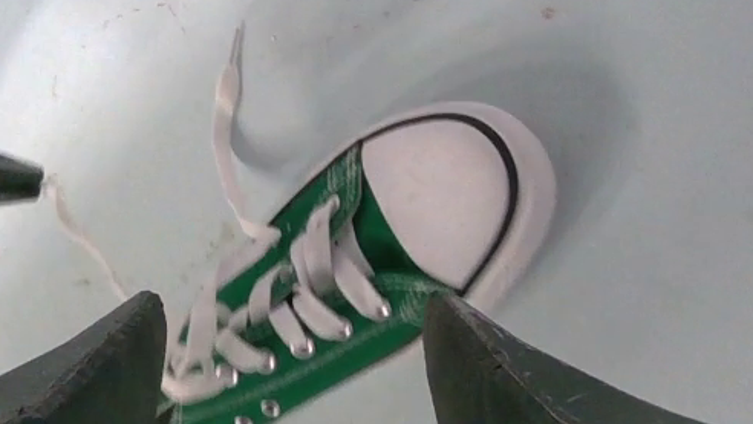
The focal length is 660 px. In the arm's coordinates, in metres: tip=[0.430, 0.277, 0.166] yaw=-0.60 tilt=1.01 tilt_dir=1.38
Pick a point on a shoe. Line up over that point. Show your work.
Shoe: pixel (417, 218)
Where the gripper would land: (458, 271)
Error right in the picture ≈ -0.016 m
Error up in the picture ≈ 0.020 m
Picture right, in the arm's axes = (cos(yaw), sin(yaw)) = (cos(-0.60), sin(-0.60)) = (0.825, -0.565)
Picture up, in the arm's axes = (-sin(yaw), cos(yaw)) = (0.565, 0.825)
Move = error right × picture right + error up × picture up = -0.016 × (0.825, -0.565) + 0.020 × (0.565, 0.825) = (-0.002, 0.026) m
Goal = tip + move = (0.430, 0.277) + (-0.002, 0.026) = (0.428, 0.303) m
Distance to move = √((-0.002)² + 0.026²) = 0.026 m
Already lined up (within 0.02 m)? 0.026 ≥ 0.02, so no
